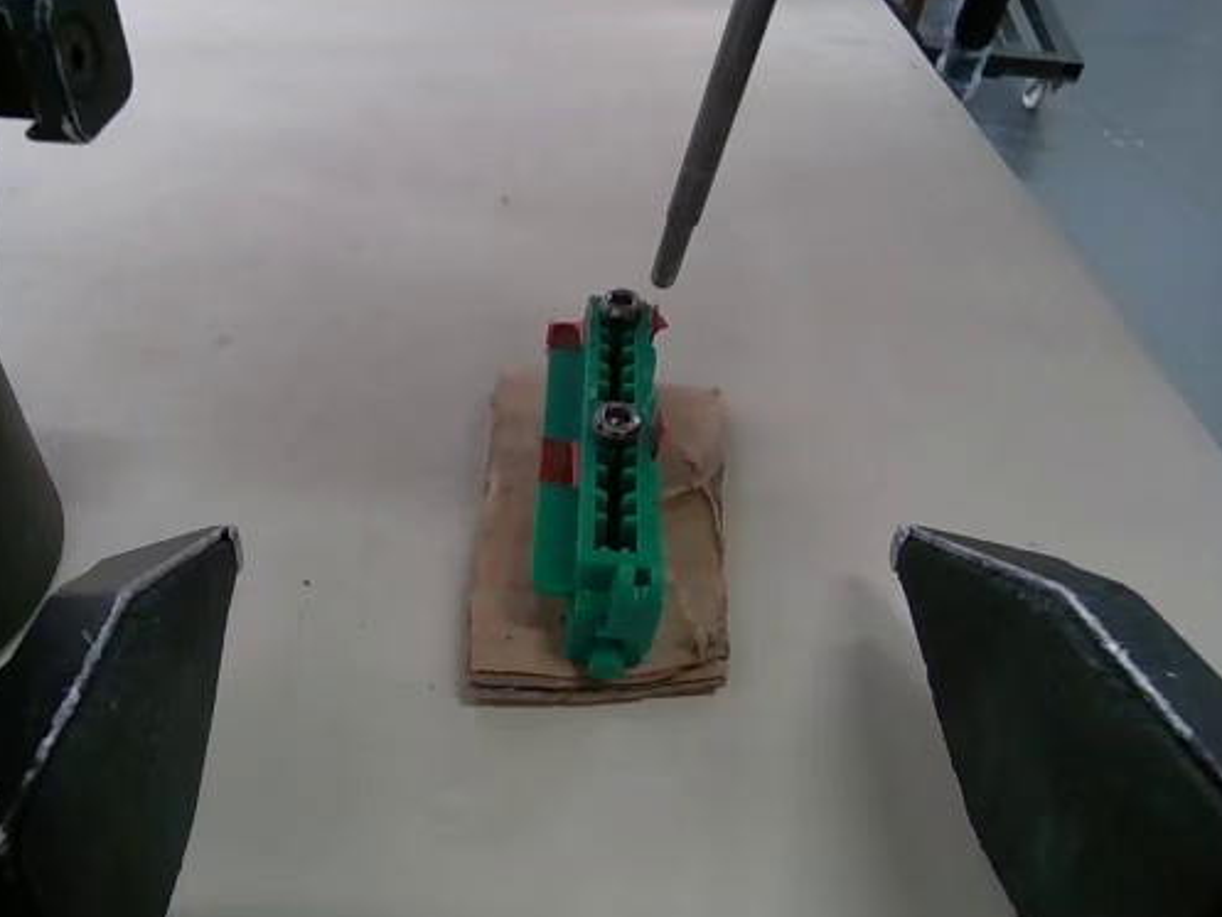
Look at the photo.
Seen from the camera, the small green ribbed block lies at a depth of 9.9 cm.
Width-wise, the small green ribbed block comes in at 1.3 cm.
